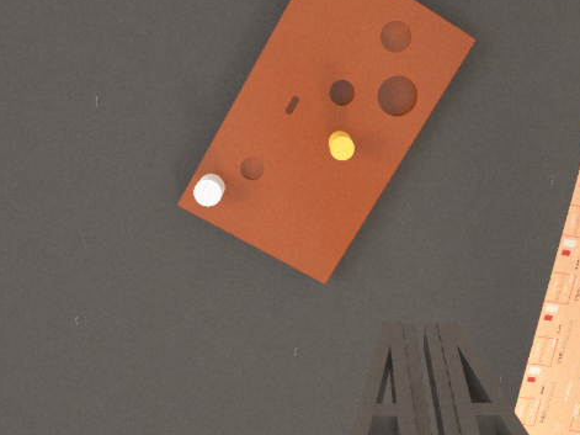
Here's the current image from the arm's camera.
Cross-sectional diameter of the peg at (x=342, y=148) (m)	0.017 m
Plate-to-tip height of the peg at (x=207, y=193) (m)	0.021 m
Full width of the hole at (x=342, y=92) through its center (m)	0.019 m
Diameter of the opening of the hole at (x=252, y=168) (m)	0.017 m
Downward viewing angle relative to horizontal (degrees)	74°
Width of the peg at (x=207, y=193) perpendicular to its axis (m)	0.019 m
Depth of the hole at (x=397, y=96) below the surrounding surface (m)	0.013 m
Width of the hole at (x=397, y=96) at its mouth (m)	0.030 m
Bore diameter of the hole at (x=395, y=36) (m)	0.022 m
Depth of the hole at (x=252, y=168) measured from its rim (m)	0.004 m
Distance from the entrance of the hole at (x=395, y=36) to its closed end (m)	0.006 m
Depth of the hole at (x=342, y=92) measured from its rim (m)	0.013 m
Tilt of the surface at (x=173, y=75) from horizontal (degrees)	0°
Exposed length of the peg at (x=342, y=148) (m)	0.028 m
